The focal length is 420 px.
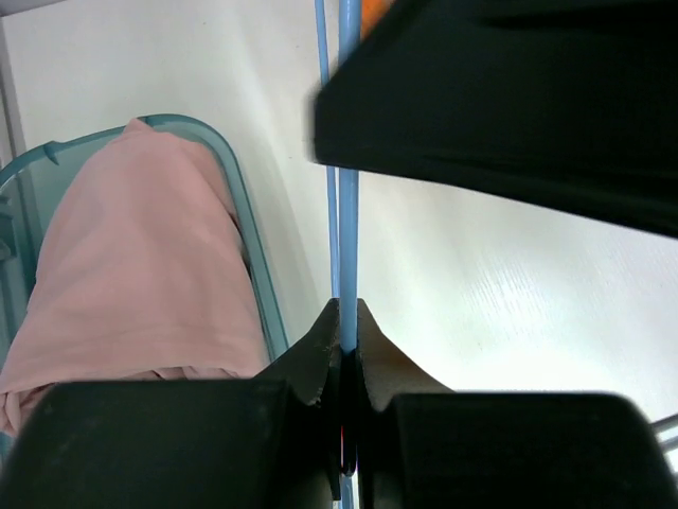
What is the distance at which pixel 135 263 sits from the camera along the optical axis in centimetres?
29.8

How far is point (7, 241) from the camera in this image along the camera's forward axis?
0.42m

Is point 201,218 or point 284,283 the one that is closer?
point 201,218

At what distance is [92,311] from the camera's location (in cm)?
28.2

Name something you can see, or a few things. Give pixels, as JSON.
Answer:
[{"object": "bare blue hanger", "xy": [348, 211]}]

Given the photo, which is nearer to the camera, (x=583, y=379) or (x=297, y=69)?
(x=583, y=379)

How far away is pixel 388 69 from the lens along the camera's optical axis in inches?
2.28

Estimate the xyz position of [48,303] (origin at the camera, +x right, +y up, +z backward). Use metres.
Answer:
(-0.209, -0.034, -0.289)

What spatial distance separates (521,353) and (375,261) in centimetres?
18.3

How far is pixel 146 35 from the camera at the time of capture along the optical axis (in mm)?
523

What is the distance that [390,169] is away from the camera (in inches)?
2.47

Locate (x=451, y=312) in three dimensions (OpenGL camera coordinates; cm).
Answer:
(11.6, -6.2, -44.6)

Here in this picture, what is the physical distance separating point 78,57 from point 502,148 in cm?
62.9

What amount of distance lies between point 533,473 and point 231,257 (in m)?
0.34

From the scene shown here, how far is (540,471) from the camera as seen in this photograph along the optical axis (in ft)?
0.10

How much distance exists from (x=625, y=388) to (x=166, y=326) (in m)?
0.45

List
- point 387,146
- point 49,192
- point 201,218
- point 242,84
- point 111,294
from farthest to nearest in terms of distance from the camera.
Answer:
point 242,84 > point 49,192 > point 201,218 > point 111,294 > point 387,146

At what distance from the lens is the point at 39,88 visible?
0.51m
